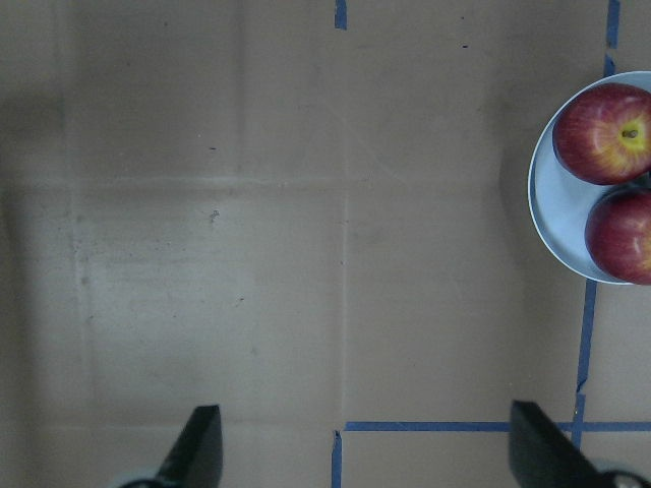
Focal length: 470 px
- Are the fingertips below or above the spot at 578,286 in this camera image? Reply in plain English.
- The fingertips appear below the spot at 578,286 in the camera image.
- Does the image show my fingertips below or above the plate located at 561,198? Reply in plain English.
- The fingertips appear below the plate located at 561,198 in the image.
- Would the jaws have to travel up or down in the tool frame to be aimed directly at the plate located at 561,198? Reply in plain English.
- To aim directly at the plate located at 561,198, the end effector must shift, in its own frame, up.
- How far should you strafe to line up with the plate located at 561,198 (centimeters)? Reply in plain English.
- Taken left-right from the claw, the plate located at 561,198 is located 20 centimeters right.
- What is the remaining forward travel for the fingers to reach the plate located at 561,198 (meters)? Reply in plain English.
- Ignoring sideways offset, the plate located at 561,198 is ahead of the fingertips along the tool axis by 0.27 meters.
